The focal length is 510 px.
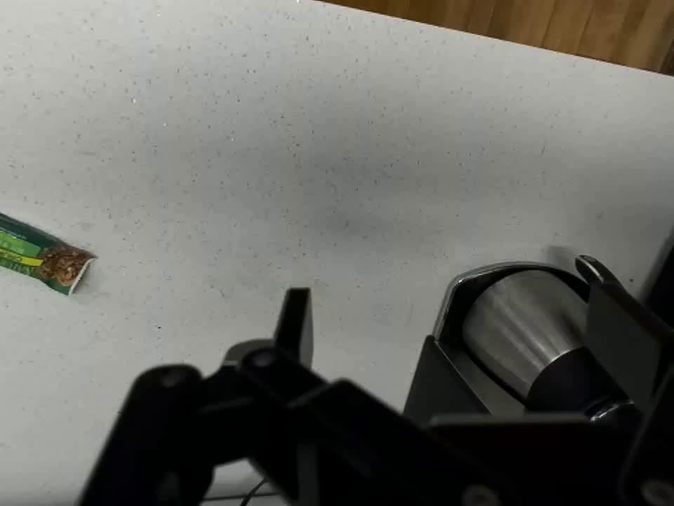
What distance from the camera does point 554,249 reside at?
638 mm

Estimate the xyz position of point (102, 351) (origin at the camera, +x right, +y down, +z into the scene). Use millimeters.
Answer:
(-252, 106, 563)

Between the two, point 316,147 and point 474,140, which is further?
point 474,140

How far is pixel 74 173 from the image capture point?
0.47 metres

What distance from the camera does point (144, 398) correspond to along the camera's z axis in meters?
0.10

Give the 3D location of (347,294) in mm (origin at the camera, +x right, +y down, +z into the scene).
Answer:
(13, 48, 598)

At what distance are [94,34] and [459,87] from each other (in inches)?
13.12

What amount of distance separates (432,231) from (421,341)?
6.21 inches

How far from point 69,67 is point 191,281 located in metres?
0.23

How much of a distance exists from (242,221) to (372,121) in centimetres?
16.5

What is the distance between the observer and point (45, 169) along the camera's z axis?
1.518ft

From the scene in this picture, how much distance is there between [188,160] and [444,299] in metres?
0.34

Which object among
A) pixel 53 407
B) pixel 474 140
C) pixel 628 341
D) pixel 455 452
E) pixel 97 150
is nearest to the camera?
pixel 455 452

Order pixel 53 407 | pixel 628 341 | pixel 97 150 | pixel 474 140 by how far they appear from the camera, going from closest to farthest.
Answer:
pixel 628 341, pixel 97 150, pixel 474 140, pixel 53 407

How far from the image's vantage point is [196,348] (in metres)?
0.59

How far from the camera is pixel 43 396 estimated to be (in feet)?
1.88

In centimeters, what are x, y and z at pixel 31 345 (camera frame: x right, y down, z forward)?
(-31.5, 9.5, 54.0)

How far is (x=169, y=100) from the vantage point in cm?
45.8

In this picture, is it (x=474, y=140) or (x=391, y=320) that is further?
(x=391, y=320)

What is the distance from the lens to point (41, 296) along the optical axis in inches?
20.38

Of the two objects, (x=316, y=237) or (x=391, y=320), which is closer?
(x=316, y=237)

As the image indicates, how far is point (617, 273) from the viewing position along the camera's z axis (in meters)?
0.68

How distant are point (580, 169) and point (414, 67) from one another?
24.5 cm
